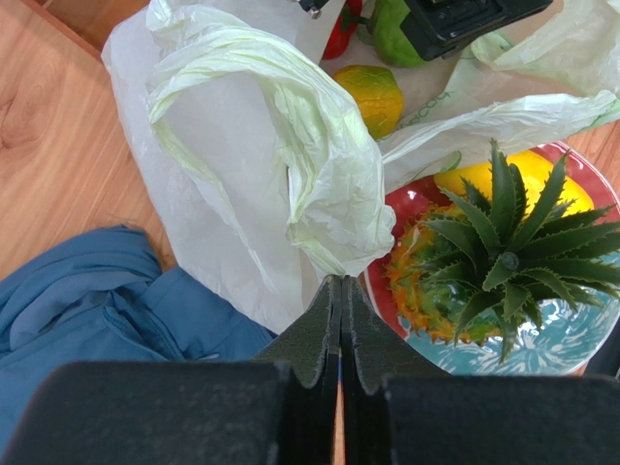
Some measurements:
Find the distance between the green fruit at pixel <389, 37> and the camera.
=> ~32.0 centimetres
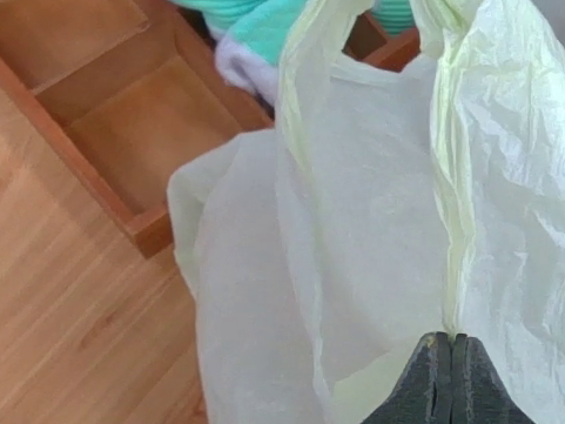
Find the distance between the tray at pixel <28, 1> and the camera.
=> ~48.1 centimetres
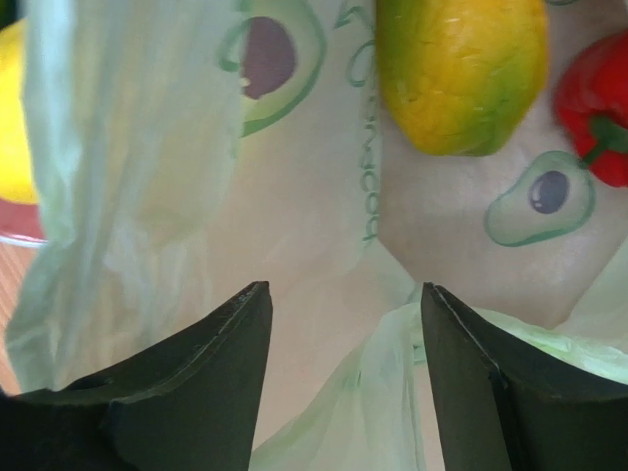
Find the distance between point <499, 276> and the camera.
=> ~24.7 centimetres
